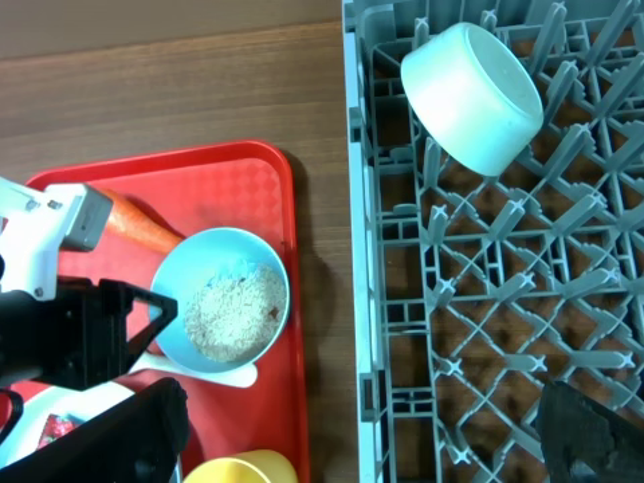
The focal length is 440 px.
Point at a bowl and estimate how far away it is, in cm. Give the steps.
Position in the image: (213, 252)
Endpoints: (216, 228), (227, 371)
Size in the image = sqrt((227 - 216)**2 + (371 - 228)**2) = 143 px
Actual size ~ 11.9 cm
Depth = focal length * actual size / size in the image = 440 * 11.9 / 143 = 36.6 cm
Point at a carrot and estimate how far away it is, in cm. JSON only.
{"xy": [130, 223], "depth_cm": 39.8}
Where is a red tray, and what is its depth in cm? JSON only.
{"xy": [220, 185], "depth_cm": 42.8}
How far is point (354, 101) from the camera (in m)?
0.323
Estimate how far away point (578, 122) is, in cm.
39.6
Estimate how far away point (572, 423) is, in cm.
8.0
